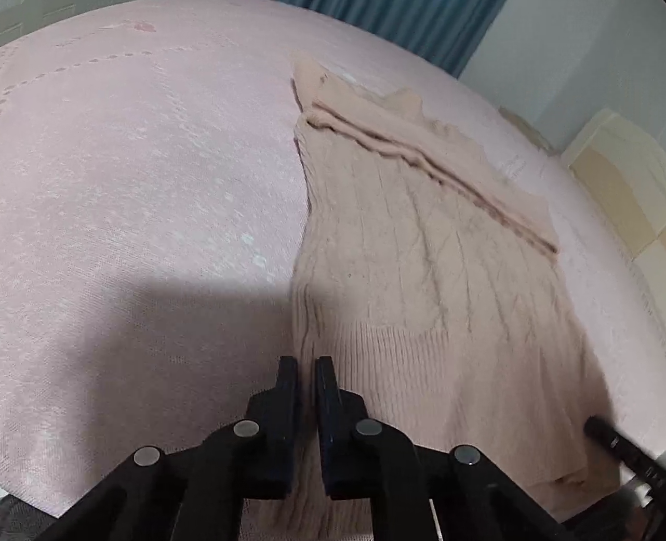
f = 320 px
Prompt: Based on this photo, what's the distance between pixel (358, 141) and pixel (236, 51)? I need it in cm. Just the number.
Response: 27.7

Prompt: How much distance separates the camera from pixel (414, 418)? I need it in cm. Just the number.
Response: 13.9

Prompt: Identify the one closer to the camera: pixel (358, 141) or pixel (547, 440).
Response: pixel (547, 440)

